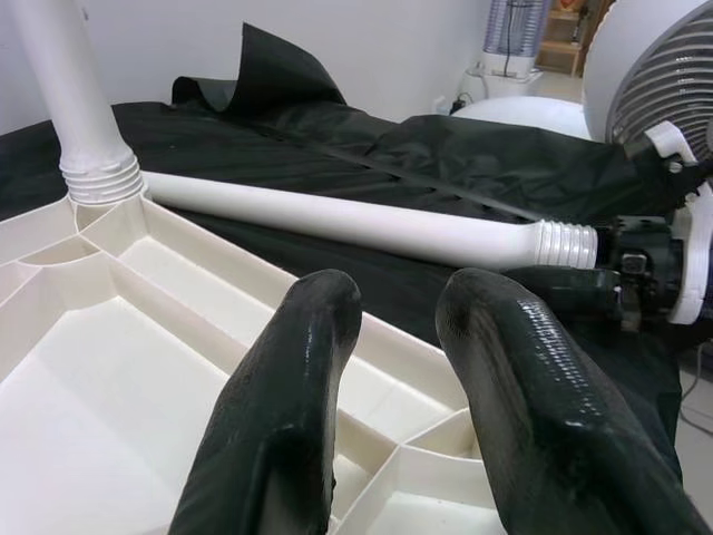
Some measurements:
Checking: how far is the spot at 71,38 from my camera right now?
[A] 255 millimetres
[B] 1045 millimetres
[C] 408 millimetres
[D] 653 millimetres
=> A
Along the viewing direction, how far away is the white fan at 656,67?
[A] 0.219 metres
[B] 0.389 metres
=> B
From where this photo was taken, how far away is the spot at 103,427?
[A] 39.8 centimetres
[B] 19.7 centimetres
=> B
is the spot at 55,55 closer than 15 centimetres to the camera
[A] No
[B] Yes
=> A
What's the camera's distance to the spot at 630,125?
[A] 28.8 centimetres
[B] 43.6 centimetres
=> B
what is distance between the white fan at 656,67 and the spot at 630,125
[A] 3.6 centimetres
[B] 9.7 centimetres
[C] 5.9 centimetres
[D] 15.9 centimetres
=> C
